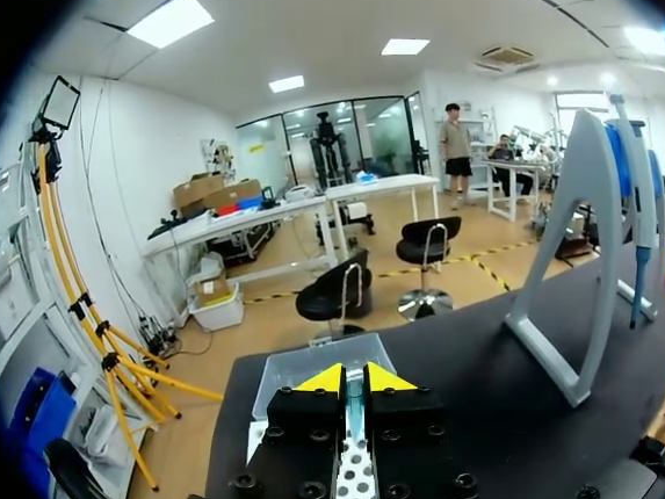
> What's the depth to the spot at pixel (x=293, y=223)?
424.4 centimetres.
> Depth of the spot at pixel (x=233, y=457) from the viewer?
17.3 centimetres.
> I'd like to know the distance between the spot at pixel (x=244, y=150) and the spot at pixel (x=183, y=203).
337.7 centimetres.
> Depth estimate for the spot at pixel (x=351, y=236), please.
303.3 centimetres.
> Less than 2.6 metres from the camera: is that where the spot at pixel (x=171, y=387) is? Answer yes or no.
Yes.
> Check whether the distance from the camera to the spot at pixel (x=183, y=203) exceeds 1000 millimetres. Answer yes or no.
Yes.
